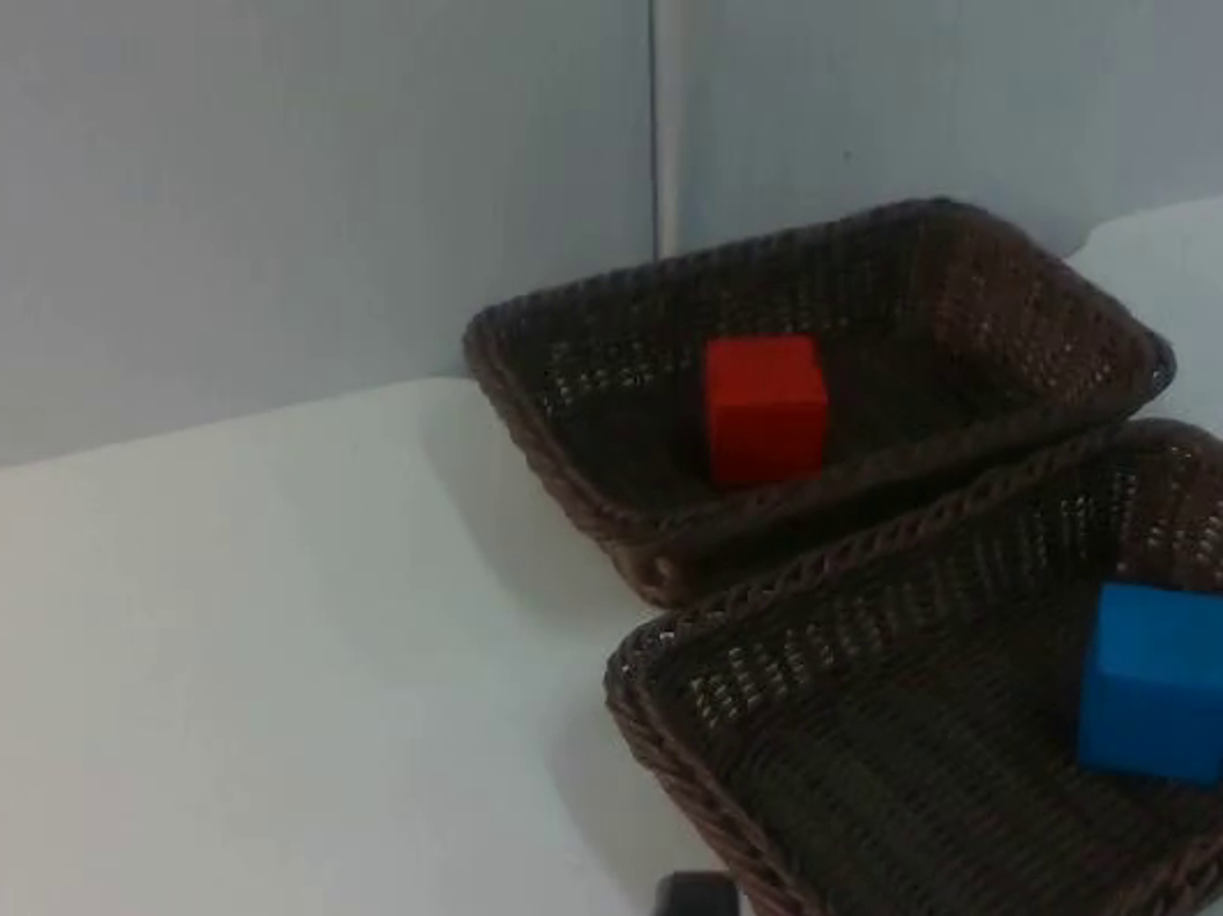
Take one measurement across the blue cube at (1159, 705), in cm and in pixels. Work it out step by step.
Physical size ≈ 6.9 cm
Edges: (1151, 776), (1174, 590)
Size in pixels = √((1174 - 1151)² + (776 - 590)²) = 187 px
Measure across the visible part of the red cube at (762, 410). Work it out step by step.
Physical size ≈ 5.3 cm
Edges: (707, 410), (827, 410)
Size in pixels = 827 - 707 = 120 px
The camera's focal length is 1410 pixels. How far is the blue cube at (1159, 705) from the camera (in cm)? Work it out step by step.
Distance = focal length · physical size / size in pixels = 1410 · 6.9 / 187 = 52.0 cm
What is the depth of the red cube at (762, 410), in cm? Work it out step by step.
Distance = focal length · physical size / size in pixels = 1410 · 5.3 / 120 = 62.3 cm
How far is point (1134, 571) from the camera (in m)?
0.62
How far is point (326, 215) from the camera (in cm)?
67.2
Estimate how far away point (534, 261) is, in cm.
73.1
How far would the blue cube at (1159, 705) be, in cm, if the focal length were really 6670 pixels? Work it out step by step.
Distance = focal length · physical size / size in pixels = 6670 · 6.9 / 187 = 246.1 cm
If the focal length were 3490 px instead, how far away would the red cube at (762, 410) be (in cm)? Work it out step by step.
Distance = focal length · physical size / size in pixels = 3490 · 5.3 / 120 = 154.1 cm
